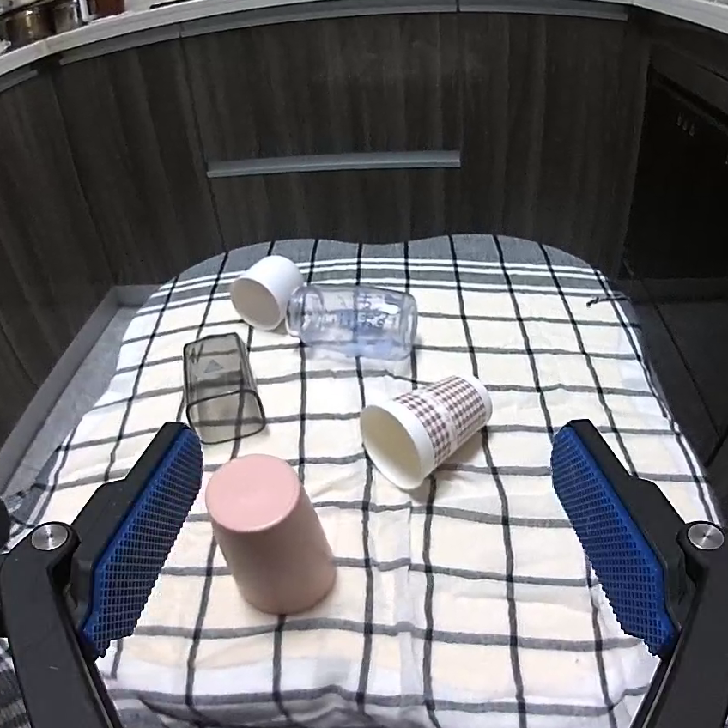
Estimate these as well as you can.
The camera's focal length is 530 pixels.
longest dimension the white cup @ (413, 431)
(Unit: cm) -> 10.8 cm
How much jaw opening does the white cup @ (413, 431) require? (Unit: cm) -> 6.1 cm
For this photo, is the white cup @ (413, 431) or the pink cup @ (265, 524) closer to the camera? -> the pink cup
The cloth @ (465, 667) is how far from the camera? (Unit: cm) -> 27.4 cm
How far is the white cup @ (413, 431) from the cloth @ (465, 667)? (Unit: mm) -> 175 mm
